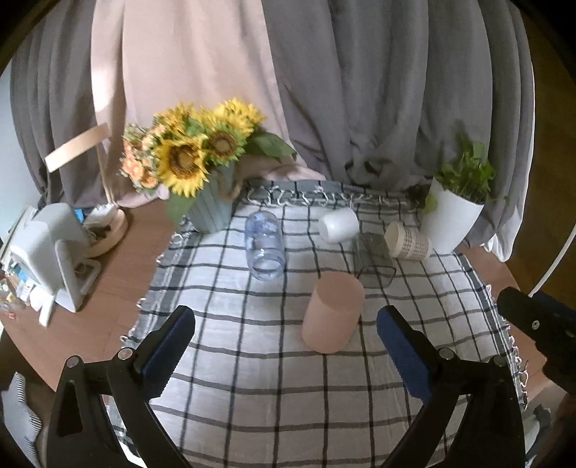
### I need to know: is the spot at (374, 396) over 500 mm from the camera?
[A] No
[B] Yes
A

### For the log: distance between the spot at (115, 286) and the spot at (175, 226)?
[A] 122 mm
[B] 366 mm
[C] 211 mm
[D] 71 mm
C

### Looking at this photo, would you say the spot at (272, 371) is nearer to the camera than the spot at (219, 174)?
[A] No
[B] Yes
B

